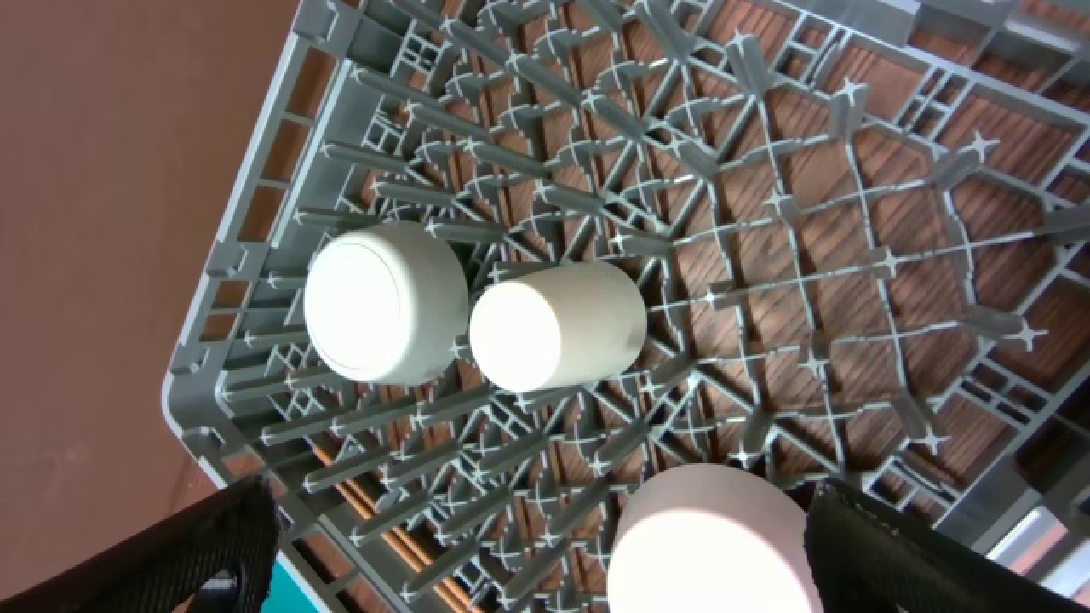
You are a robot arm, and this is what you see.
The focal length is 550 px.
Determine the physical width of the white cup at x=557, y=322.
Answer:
The white cup at x=557, y=322: about 6.0 centimeters.
